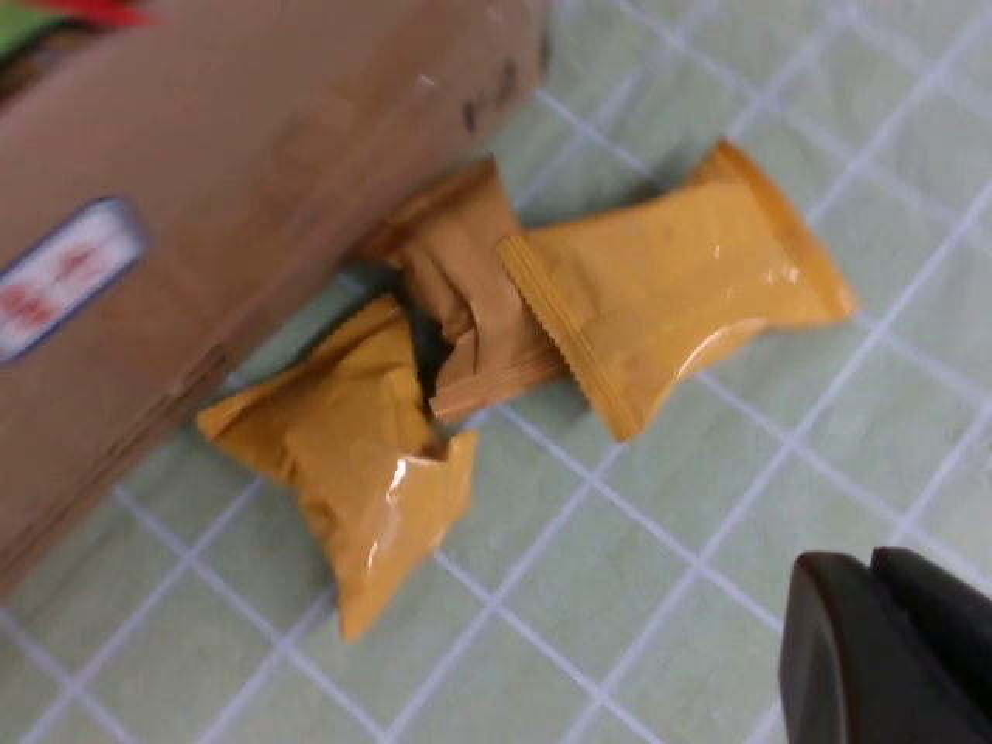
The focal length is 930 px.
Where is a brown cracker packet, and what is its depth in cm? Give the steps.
Position in the image: (338, 430)
Edges: (299, 366), (428, 554)
Size in the image = √((428 - 299)² + (554 - 366)²) = 228 px
Physical size ≈ 7.3 cm
Depth = focal length × physical size / size in the image = 930 × 7.3 / 228 = 29.8 cm
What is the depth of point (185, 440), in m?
0.31
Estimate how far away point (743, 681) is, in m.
0.28
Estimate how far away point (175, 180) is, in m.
0.21
